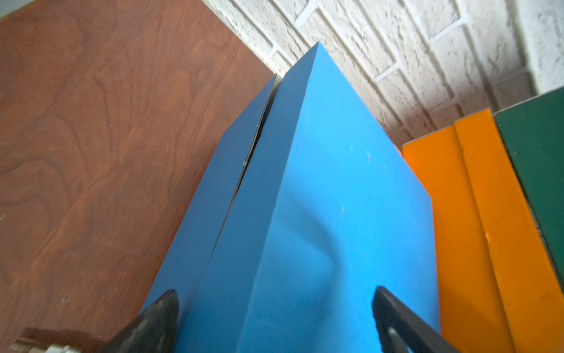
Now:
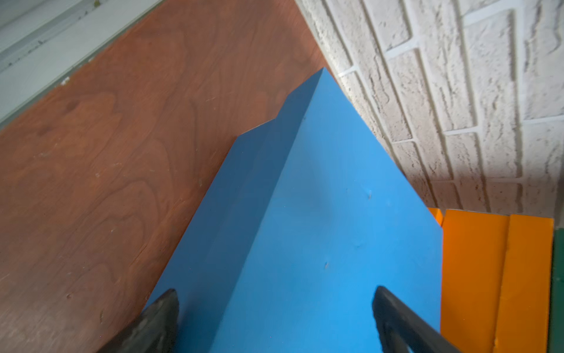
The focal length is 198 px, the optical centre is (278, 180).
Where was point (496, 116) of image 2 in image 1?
[406, 46]
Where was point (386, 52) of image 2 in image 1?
[295, 22]
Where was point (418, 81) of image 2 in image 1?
[331, 38]
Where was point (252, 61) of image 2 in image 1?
[164, 45]
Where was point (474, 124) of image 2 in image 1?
[394, 61]
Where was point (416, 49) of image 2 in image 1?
[317, 9]
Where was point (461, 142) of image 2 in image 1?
[392, 83]
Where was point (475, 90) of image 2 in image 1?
[378, 28]
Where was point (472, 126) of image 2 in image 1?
[393, 63]
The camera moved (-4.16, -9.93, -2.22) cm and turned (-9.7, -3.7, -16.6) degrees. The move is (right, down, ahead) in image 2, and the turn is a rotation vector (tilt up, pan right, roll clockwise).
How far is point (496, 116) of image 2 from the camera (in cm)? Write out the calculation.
Match in image 1: (406, 46)
Lens distortion: small, but non-square pixels can throw off triangulation
Depth ≈ 30.8 cm
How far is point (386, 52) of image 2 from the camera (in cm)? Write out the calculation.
Match in image 1: (295, 22)
Lens distortion: small, but non-square pixels can throw off triangulation
Depth ≈ 31.4 cm
